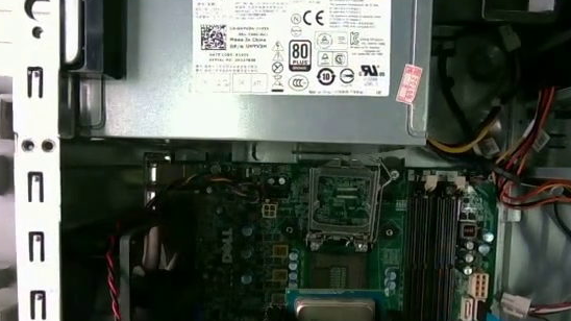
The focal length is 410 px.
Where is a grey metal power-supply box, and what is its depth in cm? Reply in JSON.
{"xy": [262, 40], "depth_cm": 16.2}
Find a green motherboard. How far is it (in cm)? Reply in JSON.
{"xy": [284, 231], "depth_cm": 30.9}
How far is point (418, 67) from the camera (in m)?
0.163
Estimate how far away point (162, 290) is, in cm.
21.0
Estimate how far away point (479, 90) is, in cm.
31.4
